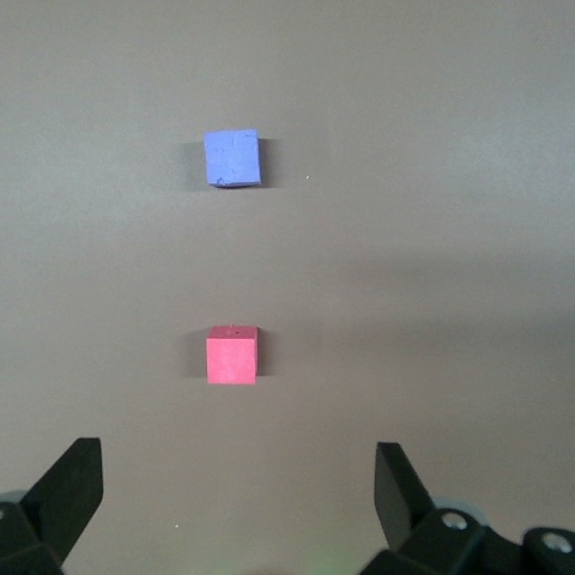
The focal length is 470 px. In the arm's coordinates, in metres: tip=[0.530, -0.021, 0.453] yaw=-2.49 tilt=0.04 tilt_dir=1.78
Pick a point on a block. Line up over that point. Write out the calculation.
Block: pixel (231, 344)
Going straight down, the gripper lands at: (267, 295)
Error right in the image ≈ -0.044 m
Error up in the image ≈ -0.052 m
Image right, in the arm's axes = (cos(yaw), sin(yaw)) = (cos(-2.49), sin(-2.49)) = (-0.795, -0.606)
Image up, in the arm's axes = (-sin(yaw), cos(yaw)) = (0.606, -0.795)
Move = error right * image right + error up * image up = -0.044 * (-0.795, -0.606) + (-0.052) * (0.606, -0.795) = (0.003, 0.068) m
New position = tip + move = (0.530, -0.021) + (0.003, 0.068) = (0.533, 0.047) m
Distance to move = sqrt(0.003^2 + 0.068^2) = 0.068 m
Lined up before moving (within 0.02 m)? 0.068 >= 0.02, so no
